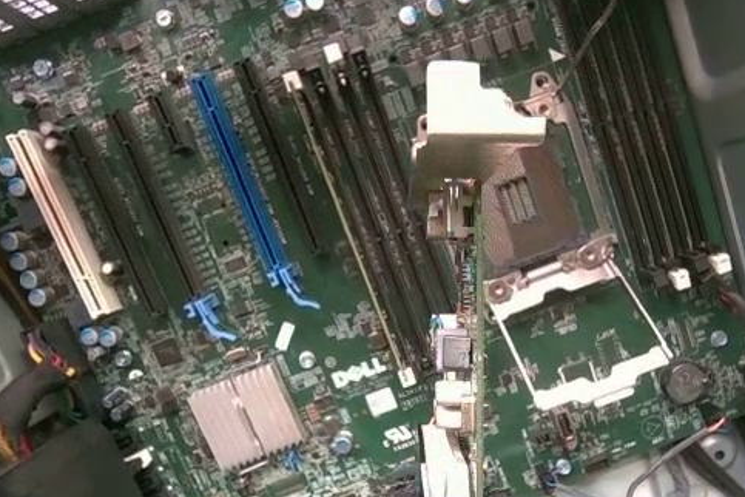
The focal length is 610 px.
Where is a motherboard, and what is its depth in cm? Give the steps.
Location: (196, 147)
Edges: (74, 328), (692, 129)
Size in pixels = √((692 - 74)² + (328 - 129)²) = 649 px
Physical size ≈ 30.7 cm
Depth = focal length · physical size / size in pixels = 610 · 30.7 / 649 = 28.9 cm
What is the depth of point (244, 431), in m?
0.29
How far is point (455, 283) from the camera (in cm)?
29.1
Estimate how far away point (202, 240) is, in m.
0.28
